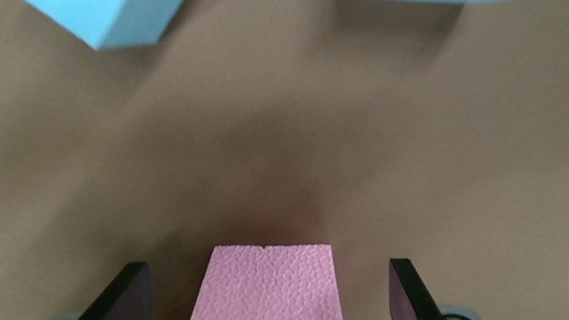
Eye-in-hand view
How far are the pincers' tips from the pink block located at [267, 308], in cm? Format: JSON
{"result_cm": 1.7}
